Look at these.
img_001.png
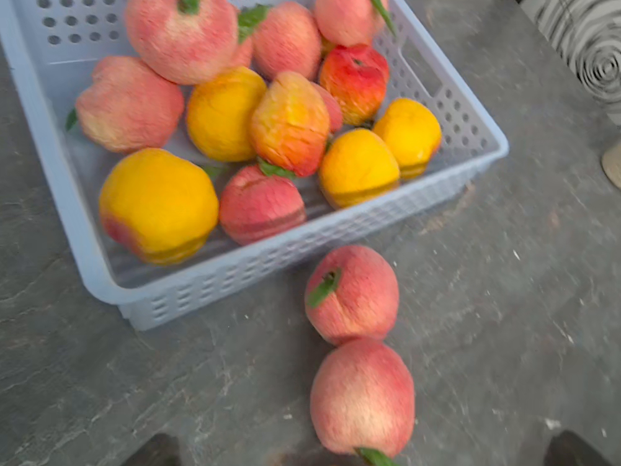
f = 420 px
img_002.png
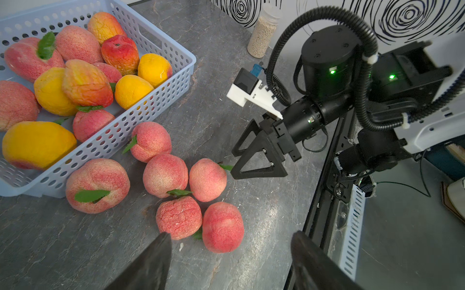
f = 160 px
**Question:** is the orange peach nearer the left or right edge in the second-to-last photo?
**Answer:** left

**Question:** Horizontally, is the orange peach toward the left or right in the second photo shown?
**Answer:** left

